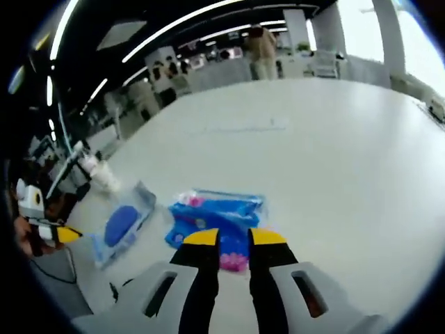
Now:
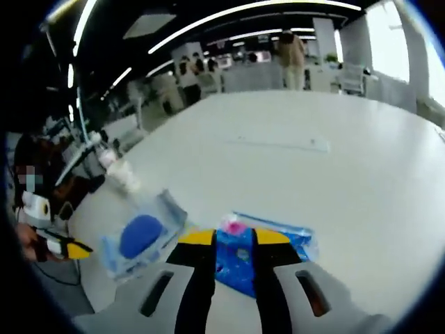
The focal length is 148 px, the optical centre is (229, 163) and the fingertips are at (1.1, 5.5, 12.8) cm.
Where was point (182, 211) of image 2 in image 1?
[151, 195]
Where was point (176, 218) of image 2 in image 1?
[147, 202]
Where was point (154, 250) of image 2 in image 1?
[131, 233]
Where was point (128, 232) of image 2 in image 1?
[110, 224]
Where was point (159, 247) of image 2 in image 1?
[134, 229]
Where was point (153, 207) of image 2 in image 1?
[130, 198]
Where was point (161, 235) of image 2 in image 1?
[137, 220]
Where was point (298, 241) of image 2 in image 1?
[251, 208]
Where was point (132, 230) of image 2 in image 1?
[114, 221]
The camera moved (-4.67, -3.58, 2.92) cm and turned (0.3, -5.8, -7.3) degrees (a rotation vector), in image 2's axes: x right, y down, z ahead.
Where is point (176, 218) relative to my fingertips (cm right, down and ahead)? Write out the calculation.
In image 1: (147, 202)
Lens distortion: too large to triangulate
Depth by eye ~ 22.5 cm
Right of the camera ~ -8.9 cm
Down from the camera ~ 9.4 cm
Offset = (right, down, depth) - fingertips = (-8.9, 9.4, 22.5) - (1.1, 5.5, 12.8) = (-10.0, 3.9, 9.7) cm
Is that point where the fingertips would close? no
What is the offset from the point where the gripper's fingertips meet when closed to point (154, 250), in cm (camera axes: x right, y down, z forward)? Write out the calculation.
In image 1: (131, 233)
Lens distortion: too large to triangulate
Depth by eye ~ 18.5 cm
Right of the camera ~ -12.0 cm
Down from the camera ~ 14.0 cm
Offset = (right, down, depth) - fingertips = (-12.0, 14.0, 18.5) - (1.1, 5.5, 12.8) = (-13.1, 8.5, 5.7) cm
Is that point where the fingertips would close? no
